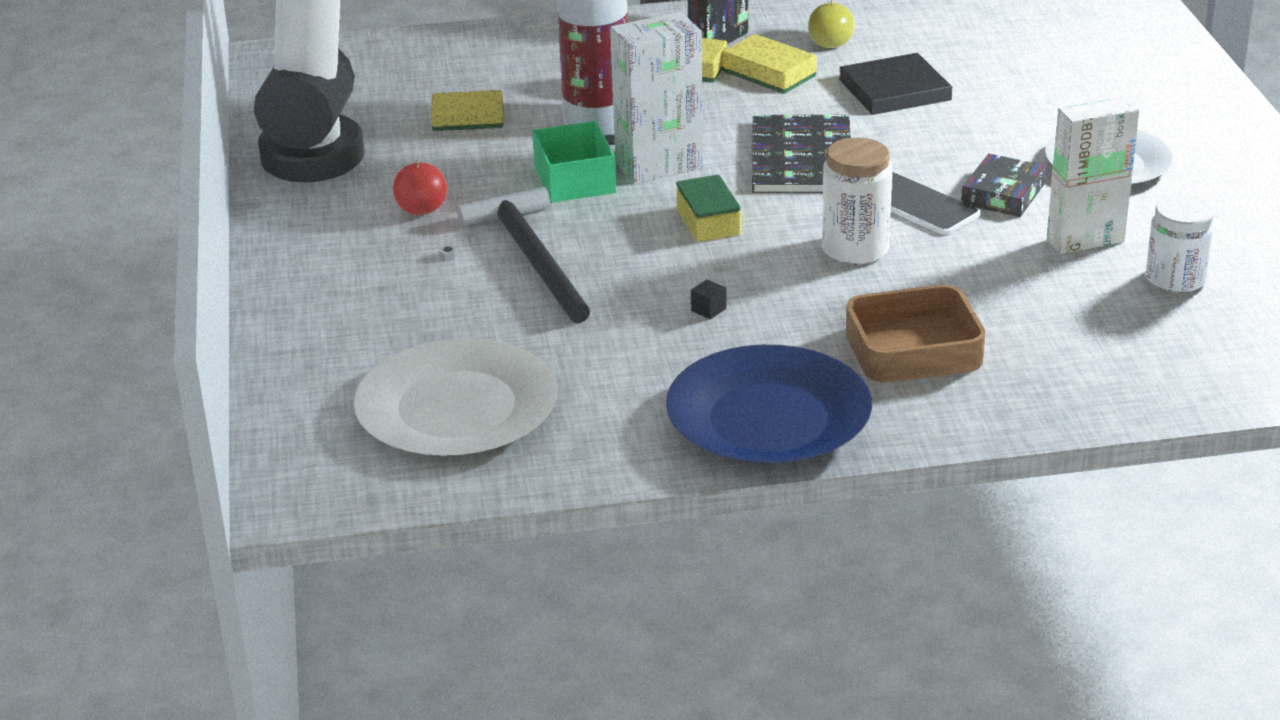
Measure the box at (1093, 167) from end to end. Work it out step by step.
Actual span: about 18.0 cm
Opposite edges: (1086, 248), (1099, 101)
Span in the image = sqrt((1099 - 1086)^2 + (248 - 101)^2) = 148 px
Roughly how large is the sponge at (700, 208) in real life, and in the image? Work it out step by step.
Actual span: about 7.2 cm
Opposite edges: (680, 212), (738, 203)
Span in the image = sqrt((738 - 680)^2 + (212 - 203)^2) = 59 px
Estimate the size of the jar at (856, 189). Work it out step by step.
Actual span: about 14.6 cm
Opposite edges: (855, 264), (858, 137)
Span in the image = sqrt((858 - 855)^2 + (264 - 137)^2) = 127 px
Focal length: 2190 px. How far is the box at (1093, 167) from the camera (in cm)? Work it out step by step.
Depth = focal length * actual span / span in the image = 2190 * 18.0 / 148 = 266.4 cm
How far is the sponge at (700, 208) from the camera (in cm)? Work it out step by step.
Depth = focal length * actual span / span in the image = 2190 * 7.2 / 59 = 267.3 cm
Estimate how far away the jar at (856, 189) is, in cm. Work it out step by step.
Depth = focal length * actual span / span in the image = 2190 * 14.6 / 127 = 251.8 cm
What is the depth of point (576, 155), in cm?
277.1
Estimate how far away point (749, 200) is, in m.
2.680
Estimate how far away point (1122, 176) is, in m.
2.521
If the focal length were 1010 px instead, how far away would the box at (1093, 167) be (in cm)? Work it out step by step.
Depth = focal length * actual span / span in the image = 1010 * 18.0 / 148 = 122.8 cm
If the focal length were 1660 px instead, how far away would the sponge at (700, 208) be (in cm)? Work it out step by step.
Depth = focal length * actual span / span in the image = 1660 * 7.2 / 59 = 202.6 cm
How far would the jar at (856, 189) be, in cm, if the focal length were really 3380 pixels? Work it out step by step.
Depth = focal length * actual span / span in the image = 3380 * 14.6 / 127 = 388.6 cm
